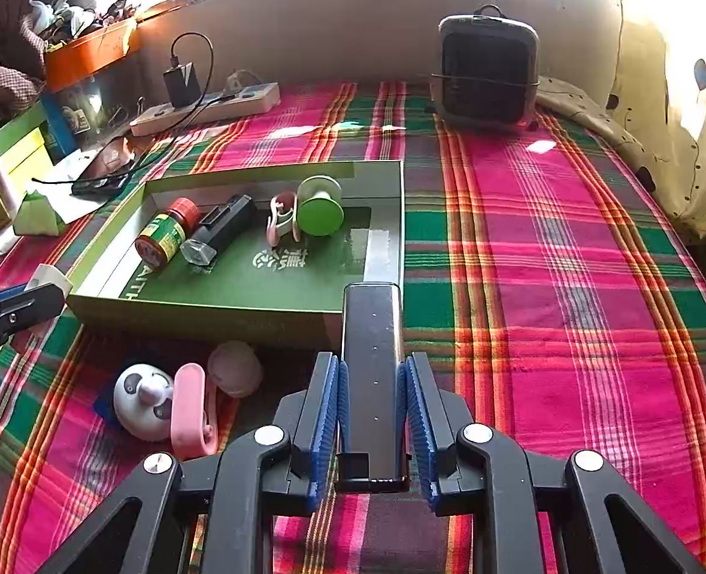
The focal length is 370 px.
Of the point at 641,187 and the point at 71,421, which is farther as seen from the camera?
the point at 641,187

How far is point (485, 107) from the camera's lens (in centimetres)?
35.0

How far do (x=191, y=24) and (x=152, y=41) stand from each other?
0.109 metres

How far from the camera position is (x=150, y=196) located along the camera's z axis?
1.013 ft

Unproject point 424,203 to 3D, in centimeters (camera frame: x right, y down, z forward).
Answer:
(5.8, -6.7, 28.7)

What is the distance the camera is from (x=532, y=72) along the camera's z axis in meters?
0.305

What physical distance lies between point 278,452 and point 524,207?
0.274 meters

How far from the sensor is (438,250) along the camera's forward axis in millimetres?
249

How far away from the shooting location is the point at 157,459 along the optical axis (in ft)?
0.218

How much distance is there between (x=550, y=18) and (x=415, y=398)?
607 millimetres

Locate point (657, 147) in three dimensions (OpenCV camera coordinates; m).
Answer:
(0.449, -0.203, 0.376)

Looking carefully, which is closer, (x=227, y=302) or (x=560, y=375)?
(x=560, y=375)

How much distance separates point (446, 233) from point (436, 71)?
0.220m

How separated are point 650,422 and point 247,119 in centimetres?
54.3

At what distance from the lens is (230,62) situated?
565 mm

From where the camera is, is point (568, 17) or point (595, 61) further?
point (595, 61)

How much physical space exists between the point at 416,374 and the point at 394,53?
1.877ft

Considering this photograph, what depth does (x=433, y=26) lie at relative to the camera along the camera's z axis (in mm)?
460

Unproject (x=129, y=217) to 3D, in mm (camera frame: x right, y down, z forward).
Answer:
(-201, -60, 283)

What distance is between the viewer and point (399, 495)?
0.478ft

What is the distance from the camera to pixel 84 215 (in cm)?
34.6

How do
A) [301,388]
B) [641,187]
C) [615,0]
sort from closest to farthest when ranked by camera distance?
[301,388]
[641,187]
[615,0]

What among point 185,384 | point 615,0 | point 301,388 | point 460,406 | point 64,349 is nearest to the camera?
point 460,406
